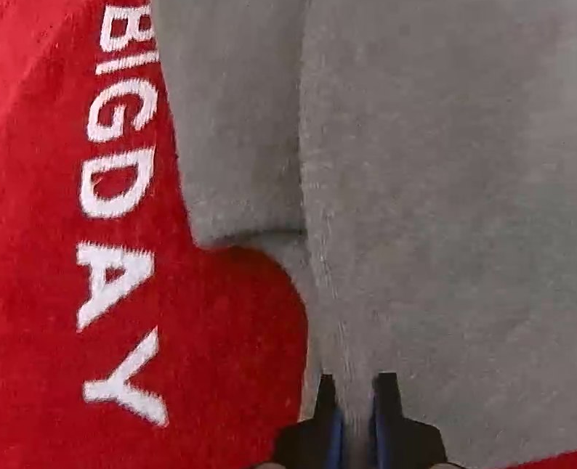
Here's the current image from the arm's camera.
Prompt: What distance separates pixel 201,246 from the camera, in millimetres?
Response: Close to 162 mm.

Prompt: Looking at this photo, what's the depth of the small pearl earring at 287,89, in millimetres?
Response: I don't see a small pearl earring.

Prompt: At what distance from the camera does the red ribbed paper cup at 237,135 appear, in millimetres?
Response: I can't answer that: there isn't a red ribbed paper cup in the photo.

Prompt: What depth does the camera see pixel 352,285 at, in millimetres?
Response: Roughly 148 mm.

Prompt: Locate the small grey garment and estimate the distance from the camera (millimetres).
Response: 501,183, 155 mm

